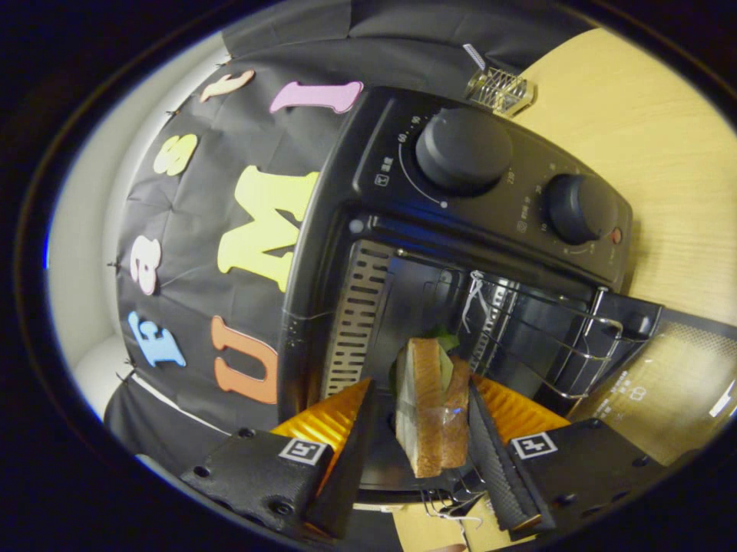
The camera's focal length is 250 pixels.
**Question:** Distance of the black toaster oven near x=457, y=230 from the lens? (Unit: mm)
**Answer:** 84

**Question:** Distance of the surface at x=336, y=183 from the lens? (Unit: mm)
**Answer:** 82

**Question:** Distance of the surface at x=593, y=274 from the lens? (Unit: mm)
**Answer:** 86

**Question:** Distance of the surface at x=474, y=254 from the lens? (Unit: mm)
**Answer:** 90

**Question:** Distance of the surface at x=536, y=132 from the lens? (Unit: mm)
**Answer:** 228

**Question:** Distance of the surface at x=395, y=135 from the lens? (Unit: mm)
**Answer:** 78

